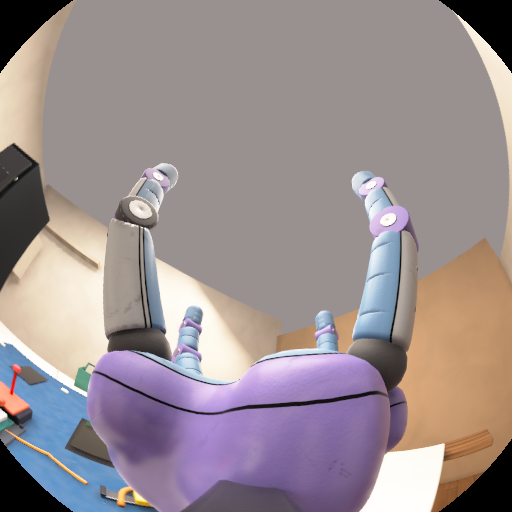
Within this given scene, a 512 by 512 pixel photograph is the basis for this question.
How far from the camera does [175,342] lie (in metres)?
1.869

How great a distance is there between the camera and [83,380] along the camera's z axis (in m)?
0.639

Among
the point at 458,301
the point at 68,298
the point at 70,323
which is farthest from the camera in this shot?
the point at 68,298

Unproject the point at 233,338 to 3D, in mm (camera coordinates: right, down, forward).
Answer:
(-302, 1107, 2371)

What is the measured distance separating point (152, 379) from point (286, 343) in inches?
114.86

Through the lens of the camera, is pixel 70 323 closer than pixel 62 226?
Yes

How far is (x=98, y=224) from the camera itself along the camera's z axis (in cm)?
182.1

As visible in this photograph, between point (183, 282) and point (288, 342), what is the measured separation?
172.7 centimetres

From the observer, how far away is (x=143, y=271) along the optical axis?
0.198 ft

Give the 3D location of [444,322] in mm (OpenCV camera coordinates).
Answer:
(1704, 601, 1027)

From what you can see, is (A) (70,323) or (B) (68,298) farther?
(B) (68,298)

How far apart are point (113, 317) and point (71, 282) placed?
2353 mm

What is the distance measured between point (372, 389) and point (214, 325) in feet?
8.206

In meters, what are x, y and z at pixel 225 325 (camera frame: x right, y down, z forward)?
(-0.408, 0.929, 2.399)

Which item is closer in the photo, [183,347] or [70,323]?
[183,347]

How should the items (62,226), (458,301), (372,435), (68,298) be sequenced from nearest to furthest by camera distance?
1. (372,435)
2. (458,301)
3. (68,298)
4. (62,226)

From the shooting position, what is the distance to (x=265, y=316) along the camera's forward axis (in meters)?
2.915

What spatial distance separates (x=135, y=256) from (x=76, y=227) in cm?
268.5

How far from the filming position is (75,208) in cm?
163.6

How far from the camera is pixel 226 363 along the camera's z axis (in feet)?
6.942

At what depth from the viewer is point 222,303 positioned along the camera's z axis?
2.545 m

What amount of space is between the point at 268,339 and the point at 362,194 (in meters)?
2.935

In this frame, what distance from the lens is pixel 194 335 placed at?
172 mm
